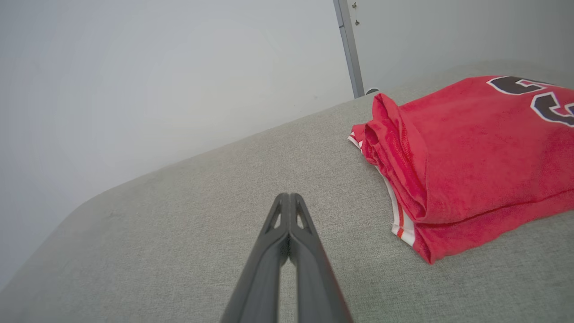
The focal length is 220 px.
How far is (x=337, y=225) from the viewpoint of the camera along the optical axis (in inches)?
8.31

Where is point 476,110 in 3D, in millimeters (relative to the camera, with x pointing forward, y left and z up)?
(205, -182, 49)

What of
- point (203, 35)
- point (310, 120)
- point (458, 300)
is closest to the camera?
point (458, 300)

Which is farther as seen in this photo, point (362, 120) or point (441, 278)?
point (362, 120)

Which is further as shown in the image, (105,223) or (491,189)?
(105,223)

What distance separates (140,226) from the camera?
1.107ft

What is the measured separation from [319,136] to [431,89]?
18.9 centimetres

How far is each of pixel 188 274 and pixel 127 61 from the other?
563 millimetres

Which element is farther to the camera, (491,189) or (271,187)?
(271,187)

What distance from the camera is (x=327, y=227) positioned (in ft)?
0.701

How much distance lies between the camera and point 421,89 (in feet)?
1.137

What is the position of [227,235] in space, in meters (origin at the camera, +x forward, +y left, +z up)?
(0.252, 0.067, -0.085)

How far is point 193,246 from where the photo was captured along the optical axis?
260 mm

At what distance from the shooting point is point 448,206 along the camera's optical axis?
0.155 meters

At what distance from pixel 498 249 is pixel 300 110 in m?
0.539

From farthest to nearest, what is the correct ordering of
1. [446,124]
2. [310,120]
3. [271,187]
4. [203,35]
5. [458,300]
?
[203,35] → [310,120] → [271,187] → [446,124] → [458,300]

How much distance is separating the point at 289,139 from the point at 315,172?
104 millimetres

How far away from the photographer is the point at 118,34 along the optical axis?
0.500 meters

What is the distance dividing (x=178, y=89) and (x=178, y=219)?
411mm

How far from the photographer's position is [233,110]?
0.627 meters

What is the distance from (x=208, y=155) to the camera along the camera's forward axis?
44.5 cm

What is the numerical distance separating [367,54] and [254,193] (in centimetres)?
53.9

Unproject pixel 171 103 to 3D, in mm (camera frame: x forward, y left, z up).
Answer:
(604, 315, 160)
